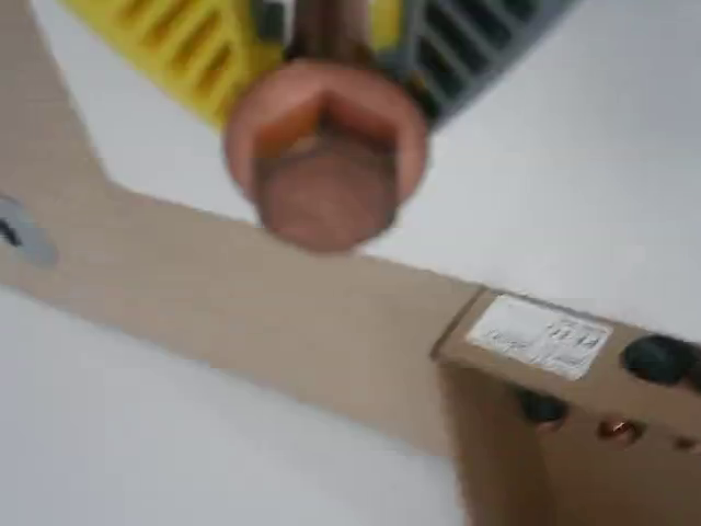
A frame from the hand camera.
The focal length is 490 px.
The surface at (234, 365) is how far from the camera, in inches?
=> 13.6 in from the camera.
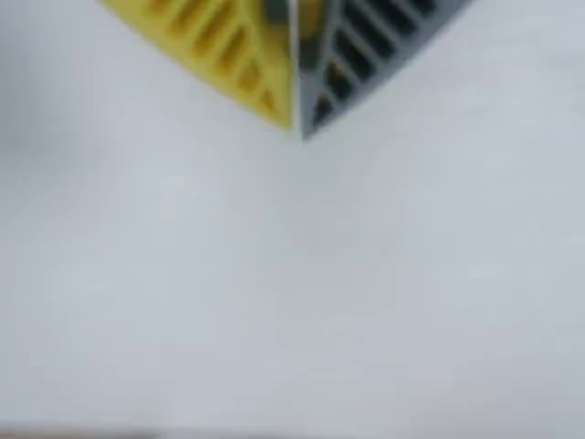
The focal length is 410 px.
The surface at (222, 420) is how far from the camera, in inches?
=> 8.3 in from the camera.
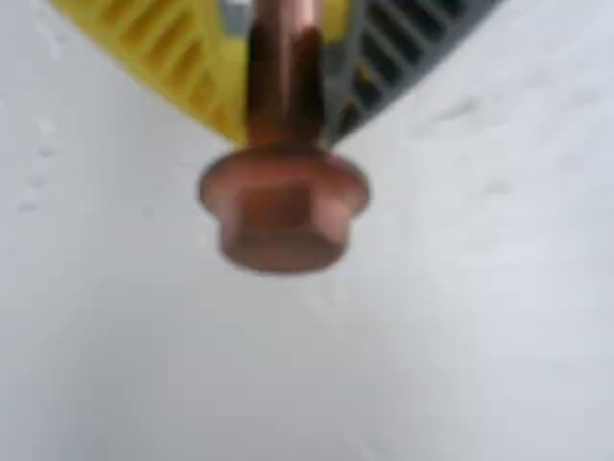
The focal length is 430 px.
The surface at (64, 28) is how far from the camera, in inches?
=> 6.2 in from the camera.
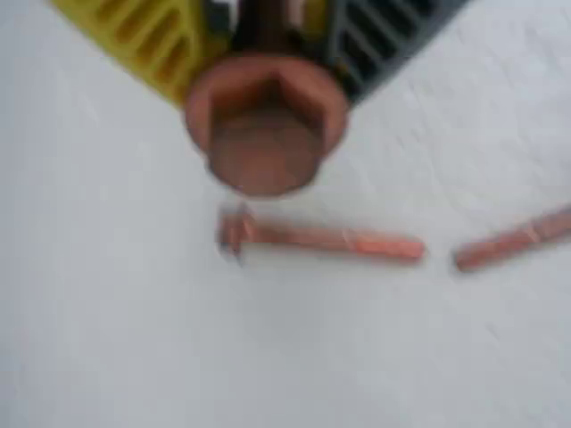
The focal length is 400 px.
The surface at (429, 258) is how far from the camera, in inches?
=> 11.5 in from the camera.
